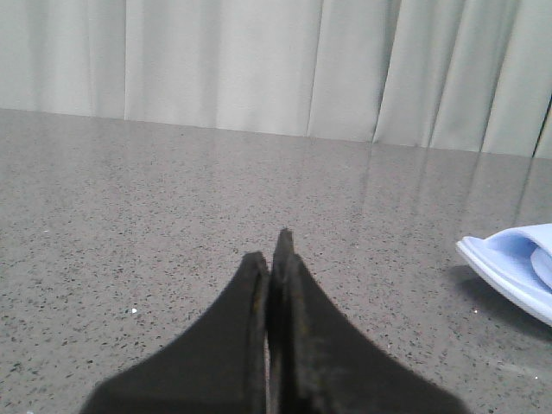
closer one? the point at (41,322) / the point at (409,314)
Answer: point at (41,322)
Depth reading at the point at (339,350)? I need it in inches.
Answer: 2.9
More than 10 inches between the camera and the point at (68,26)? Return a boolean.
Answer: True
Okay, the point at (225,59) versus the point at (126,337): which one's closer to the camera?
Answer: point at (126,337)
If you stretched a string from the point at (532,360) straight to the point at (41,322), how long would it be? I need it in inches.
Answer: 11.2
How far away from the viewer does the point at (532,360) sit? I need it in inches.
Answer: 10.0
